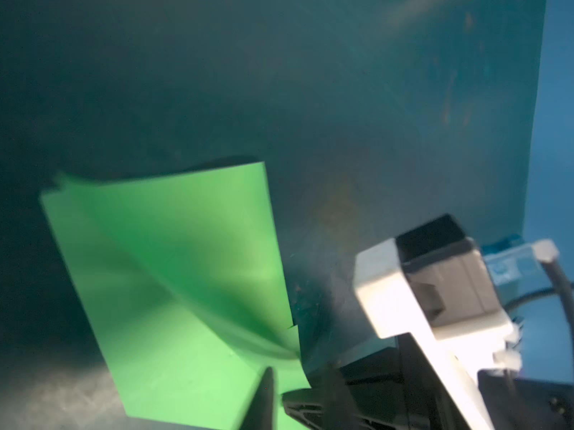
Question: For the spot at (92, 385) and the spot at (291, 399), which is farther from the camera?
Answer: spot at (291, 399)

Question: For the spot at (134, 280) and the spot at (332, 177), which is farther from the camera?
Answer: spot at (332, 177)

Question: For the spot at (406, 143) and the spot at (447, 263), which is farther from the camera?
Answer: spot at (406, 143)

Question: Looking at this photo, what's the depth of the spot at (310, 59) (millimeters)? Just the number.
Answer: 155

